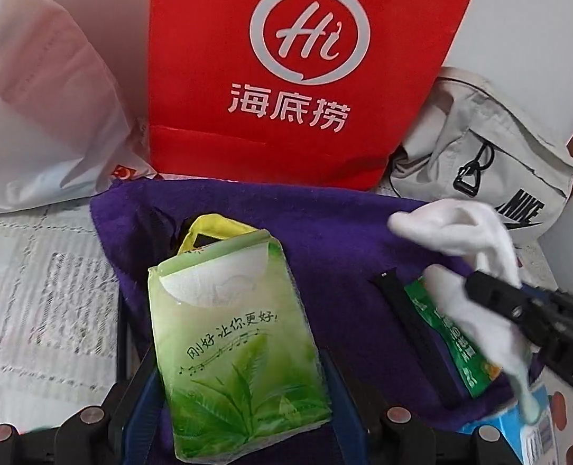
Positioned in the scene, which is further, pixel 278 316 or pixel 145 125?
pixel 145 125

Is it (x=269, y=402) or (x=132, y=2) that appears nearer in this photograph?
(x=269, y=402)

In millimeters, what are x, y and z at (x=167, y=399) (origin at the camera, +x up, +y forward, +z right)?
(-52, 87, -36)

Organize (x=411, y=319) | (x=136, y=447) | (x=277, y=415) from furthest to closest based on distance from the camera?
(x=411, y=319)
(x=277, y=415)
(x=136, y=447)

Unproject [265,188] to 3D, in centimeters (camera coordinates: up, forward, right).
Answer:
(3.5, 25.8, -1.7)

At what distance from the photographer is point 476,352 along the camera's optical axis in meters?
0.247

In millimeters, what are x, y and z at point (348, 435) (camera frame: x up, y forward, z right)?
(-55, 76, 19)

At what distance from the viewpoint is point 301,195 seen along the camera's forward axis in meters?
0.270

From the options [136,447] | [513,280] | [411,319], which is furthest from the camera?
[411,319]

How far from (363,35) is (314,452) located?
273 mm

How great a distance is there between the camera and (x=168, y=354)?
9.2 centimetres

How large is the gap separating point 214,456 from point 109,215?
0.171 m

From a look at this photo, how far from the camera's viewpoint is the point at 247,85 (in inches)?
9.03

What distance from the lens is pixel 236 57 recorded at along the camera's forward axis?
21.0cm

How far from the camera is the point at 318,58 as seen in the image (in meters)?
0.215

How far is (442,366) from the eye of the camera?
9.33 inches

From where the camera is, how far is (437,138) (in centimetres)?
31.2

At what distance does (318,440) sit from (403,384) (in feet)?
0.308

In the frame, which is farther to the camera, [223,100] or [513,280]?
[223,100]

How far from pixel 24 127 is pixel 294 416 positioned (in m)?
0.217

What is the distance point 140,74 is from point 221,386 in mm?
257

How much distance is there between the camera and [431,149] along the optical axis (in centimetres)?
32.0

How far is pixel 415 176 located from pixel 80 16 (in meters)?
0.383
